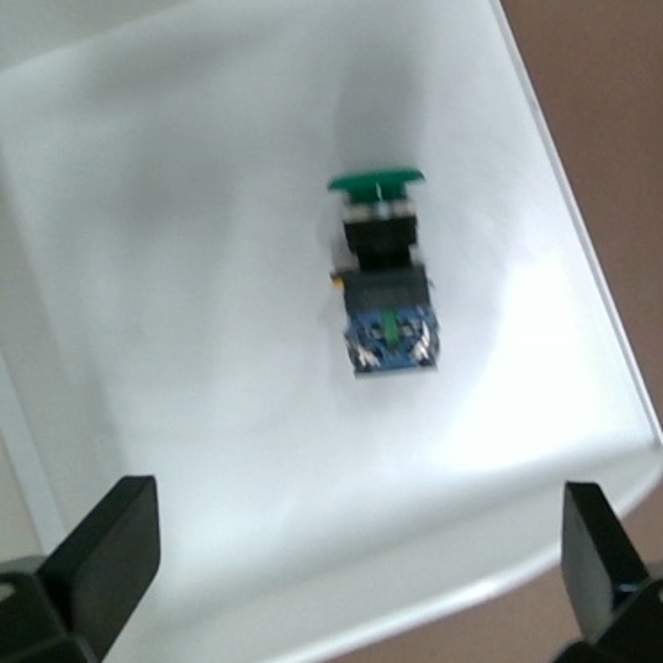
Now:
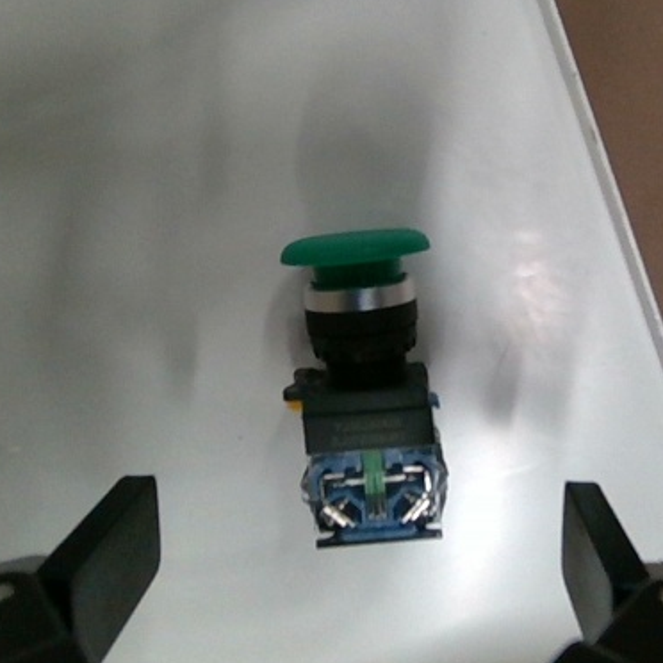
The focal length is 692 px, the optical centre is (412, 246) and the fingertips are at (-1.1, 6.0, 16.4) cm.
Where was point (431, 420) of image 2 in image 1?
[427, 290]
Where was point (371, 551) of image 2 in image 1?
[391, 380]
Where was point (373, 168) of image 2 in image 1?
[387, 128]
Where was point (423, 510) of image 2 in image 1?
[423, 351]
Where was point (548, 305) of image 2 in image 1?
[508, 220]
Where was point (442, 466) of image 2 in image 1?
[435, 320]
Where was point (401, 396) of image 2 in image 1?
[407, 274]
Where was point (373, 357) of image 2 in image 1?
[388, 249]
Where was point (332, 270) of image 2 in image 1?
[361, 194]
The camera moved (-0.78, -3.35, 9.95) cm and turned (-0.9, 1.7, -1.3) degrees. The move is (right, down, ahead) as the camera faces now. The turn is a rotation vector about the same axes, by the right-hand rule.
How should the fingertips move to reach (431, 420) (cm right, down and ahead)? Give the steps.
Same point in image 1: (427, 290)
Lens distortion: small
With the camera's turn undone = (427, 290) rotated by (0.9, -1.7, 1.3) degrees = (406, 279)
Parallax in y = 279 - 420 = -141 px
Pixels from centre = 279 - 246 = 33 px
Depth = (focal length * move down - pixels from centre * move ahead) / parallax = (692 * (-3.35) - 33 * 9.95) / (-141) = (-2318.2 - 328.35) / (-141) = -2646.55 / (-141) = 18.8 cm
Right of the camera = (x - centre x) * depth / focal length = (431 - 412) * 18.8 / 692 = 0.5 cm
Down from the camera = (y - centre y) * depth / focal length = (420 - 246) * 18.8 / 692 = 4.7 cm
Offset = (right, down, depth) - fingertips = (0.5, 4.7, 18.8) - (-1.1, 6.0, 16.4) = (1.6, -1.3, 2.4) cm
Between the fingers? no
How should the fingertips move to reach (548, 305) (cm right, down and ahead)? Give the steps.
Same point in image 1: (508, 220)
Lens distortion: small
With the camera's turn undone = (508, 220) rotated by (0.9, -1.7, 1.3) degrees = (488, 211)
Parallax in y = 211 - 305 = -94 px
Pixels from centre = 211 - 246 = -35 px
Depth = (focal length * move down - pixels from centre * move ahead) / parallax = (692 * (-3.35) - (-35) * 9.95) / (-94) = (-2318.2 - (-348.25)) / (-94) = -1969.95 / (-94) = 21.0 cm
Right of the camera = (x - centre x) * depth / focal length = (548 - 412) * 21.0 / 692 = 4.1 cm
Down from the camera = (y - centre y) * depth / focal length = (305 - 246) * 21.0 / 692 = 1.8 cm
Offset = (right, down, depth) - fingertips = (4.1, 1.8, 21.0) - (-1.1, 6.0, 16.4) = (5.2, -4.2, 4.6) cm
Between the fingers? no
